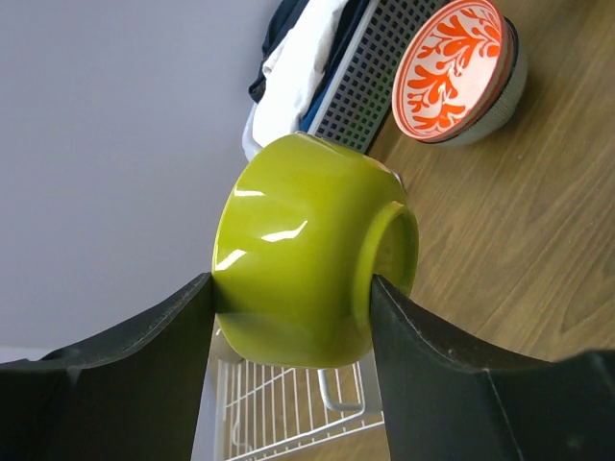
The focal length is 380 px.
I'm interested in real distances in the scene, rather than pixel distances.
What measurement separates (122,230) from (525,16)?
65.3 centimetres

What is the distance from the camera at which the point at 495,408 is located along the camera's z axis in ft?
0.167

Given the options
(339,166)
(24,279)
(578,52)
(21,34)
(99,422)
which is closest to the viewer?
(99,422)

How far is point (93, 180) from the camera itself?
2.007ft

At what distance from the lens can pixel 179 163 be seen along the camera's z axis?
2.137 ft

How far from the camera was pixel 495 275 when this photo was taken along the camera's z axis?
0.996 feet

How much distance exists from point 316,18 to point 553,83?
0.276 meters

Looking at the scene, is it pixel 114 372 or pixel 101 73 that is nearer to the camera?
pixel 114 372

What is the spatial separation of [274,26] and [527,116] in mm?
418

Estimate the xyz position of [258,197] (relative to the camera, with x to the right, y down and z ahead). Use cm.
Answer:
(-1.9, -1.4, 13.7)

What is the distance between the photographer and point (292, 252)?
12.9cm

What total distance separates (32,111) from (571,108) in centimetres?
65.7

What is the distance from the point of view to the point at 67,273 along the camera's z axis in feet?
2.188

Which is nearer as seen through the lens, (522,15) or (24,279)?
(522,15)

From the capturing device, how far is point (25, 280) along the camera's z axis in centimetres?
64.5

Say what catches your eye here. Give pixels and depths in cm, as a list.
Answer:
- lime-yellow bowl [307,259]: 12.8 cm

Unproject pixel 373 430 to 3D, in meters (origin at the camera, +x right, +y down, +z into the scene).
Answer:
(0.063, 0.194, 0.371)

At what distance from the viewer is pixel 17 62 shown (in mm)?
507
